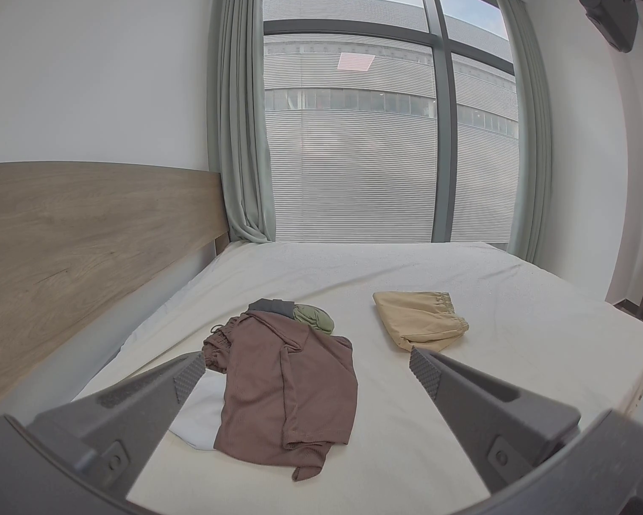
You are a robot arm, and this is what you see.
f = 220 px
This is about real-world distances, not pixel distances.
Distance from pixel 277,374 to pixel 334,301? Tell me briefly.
Close to 0.376 metres.
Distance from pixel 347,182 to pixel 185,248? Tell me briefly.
Close to 1.153 metres.
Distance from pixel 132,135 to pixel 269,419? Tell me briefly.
Close to 0.911 metres.
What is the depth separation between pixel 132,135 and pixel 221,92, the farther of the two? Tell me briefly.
By about 0.524 metres.
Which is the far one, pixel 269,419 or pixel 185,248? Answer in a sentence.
It's pixel 185,248.
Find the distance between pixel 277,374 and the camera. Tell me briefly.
0.407 metres from the camera.
